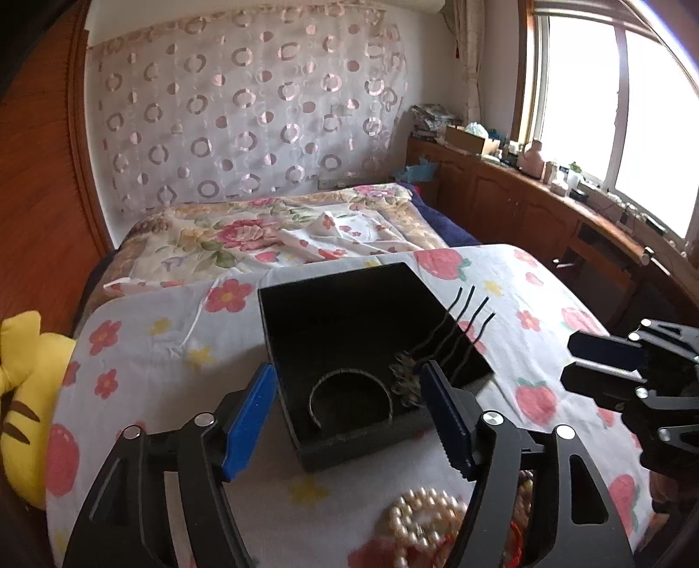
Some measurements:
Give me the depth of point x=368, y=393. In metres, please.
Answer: Maybe 0.193 m.
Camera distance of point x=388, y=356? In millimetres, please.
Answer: About 223 mm from the camera.
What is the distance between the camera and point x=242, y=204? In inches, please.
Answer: Close to 46.3 in.
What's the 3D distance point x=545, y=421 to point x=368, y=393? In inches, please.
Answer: About 6.4 in, straight-line.
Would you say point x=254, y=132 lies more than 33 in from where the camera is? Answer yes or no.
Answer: yes
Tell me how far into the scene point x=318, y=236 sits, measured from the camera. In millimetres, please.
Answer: Somewhere near 937 mm.
